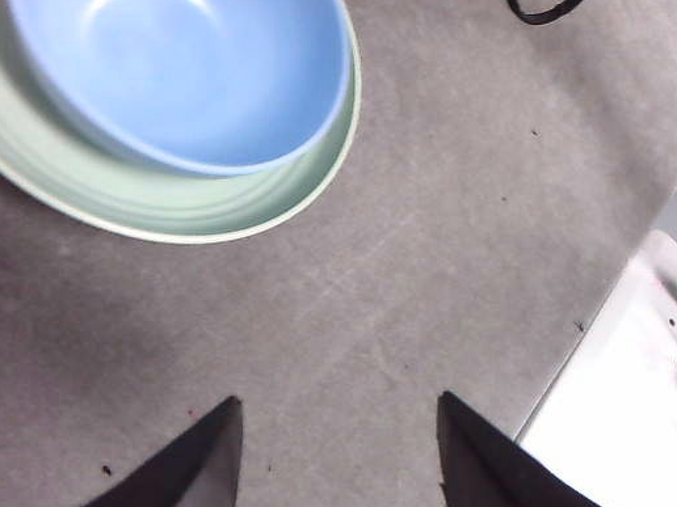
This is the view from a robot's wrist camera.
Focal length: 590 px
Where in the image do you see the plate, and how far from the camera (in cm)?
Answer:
150,195, 30 cm
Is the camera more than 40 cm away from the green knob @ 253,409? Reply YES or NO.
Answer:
can't see any green knob
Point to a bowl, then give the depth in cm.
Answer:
176,46, 34 cm
